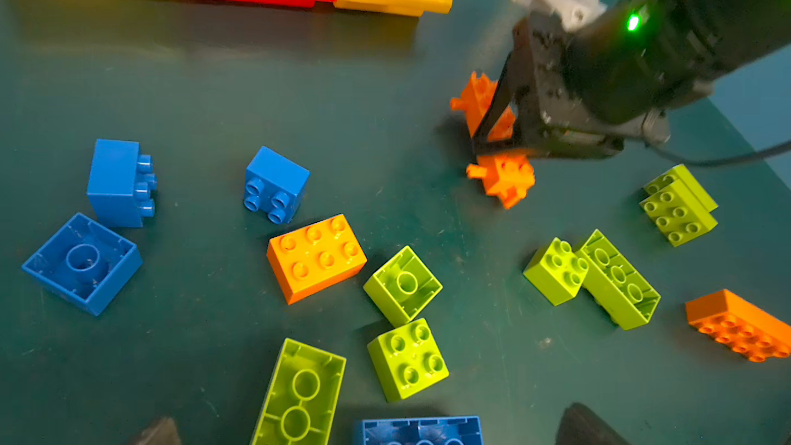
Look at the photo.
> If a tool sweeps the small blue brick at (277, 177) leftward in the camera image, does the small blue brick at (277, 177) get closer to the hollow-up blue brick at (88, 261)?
Yes.
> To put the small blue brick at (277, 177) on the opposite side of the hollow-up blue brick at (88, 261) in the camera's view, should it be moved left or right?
Left.
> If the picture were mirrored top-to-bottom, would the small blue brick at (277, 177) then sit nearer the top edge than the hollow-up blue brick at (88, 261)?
No.
